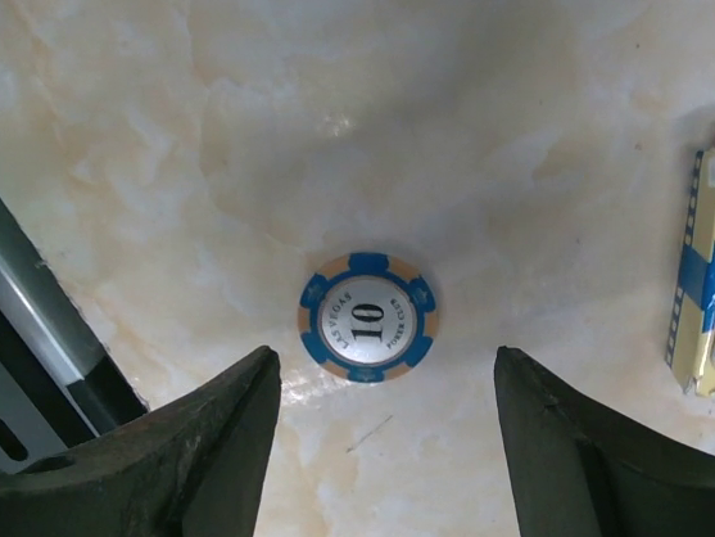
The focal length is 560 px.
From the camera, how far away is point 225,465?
0.335 ft

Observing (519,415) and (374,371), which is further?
(374,371)

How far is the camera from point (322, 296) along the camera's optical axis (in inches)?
6.21

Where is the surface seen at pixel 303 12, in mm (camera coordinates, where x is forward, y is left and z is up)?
(135, 13, 61)

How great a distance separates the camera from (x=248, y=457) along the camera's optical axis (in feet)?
0.387

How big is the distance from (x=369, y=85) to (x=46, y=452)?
0.141m

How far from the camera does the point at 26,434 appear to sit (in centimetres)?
16.8

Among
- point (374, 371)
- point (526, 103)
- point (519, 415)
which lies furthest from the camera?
point (374, 371)

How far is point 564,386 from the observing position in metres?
0.108

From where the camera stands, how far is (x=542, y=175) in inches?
5.65

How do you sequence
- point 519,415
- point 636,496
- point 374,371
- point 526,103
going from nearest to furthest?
point 636,496 → point 519,415 → point 526,103 → point 374,371

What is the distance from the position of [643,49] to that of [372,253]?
0.086 metres

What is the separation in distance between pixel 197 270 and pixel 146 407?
0.161 feet

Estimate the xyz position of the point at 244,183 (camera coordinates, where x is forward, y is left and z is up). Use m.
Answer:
(0.150, 0.029, 0.022)

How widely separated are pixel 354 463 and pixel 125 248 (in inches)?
3.71

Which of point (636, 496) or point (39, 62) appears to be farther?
point (39, 62)

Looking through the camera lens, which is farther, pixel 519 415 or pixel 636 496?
pixel 519 415

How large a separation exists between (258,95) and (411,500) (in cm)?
13.3

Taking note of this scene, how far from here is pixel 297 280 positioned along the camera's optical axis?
0.158m

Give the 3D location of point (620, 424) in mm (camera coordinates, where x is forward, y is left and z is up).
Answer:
(87, -43, -26)

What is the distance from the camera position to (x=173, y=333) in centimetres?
16.5

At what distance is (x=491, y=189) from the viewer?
0.146m

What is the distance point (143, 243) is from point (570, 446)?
123mm
